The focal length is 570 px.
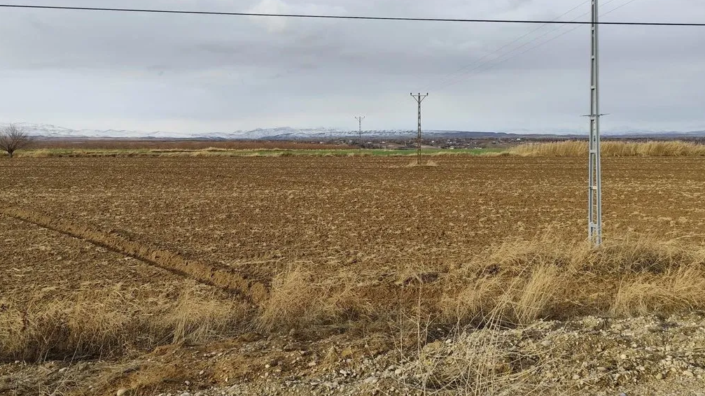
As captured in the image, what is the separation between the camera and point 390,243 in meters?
13.7

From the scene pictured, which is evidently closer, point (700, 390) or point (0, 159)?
point (700, 390)

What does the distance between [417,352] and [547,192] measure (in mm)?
20901

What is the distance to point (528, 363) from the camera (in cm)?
563

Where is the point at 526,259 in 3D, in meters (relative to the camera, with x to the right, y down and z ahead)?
(3.17, 1.13, 10.24)

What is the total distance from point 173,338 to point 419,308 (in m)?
3.13

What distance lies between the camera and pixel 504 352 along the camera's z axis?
5683mm

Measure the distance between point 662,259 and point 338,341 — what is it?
22.7 feet

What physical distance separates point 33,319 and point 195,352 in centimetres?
249

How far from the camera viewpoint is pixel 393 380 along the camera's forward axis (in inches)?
206

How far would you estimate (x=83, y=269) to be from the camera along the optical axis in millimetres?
11454

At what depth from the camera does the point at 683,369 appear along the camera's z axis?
5354 millimetres

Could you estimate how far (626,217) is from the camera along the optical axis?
17.4 metres

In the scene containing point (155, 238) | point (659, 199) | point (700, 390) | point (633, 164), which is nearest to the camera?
point (700, 390)

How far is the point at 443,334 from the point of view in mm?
6652

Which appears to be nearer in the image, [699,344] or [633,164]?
[699,344]

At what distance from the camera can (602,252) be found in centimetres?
1038

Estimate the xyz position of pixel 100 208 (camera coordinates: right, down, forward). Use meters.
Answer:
(-9.03, 0.39, 20.51)

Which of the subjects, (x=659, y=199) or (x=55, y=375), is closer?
(x=55, y=375)

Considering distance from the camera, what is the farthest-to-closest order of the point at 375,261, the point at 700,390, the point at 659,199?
1. the point at 659,199
2. the point at 375,261
3. the point at 700,390

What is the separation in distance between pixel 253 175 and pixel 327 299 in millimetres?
30065

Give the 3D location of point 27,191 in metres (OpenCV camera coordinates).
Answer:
(-15.07, -0.30, 26.62)

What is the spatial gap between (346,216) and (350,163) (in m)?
34.3
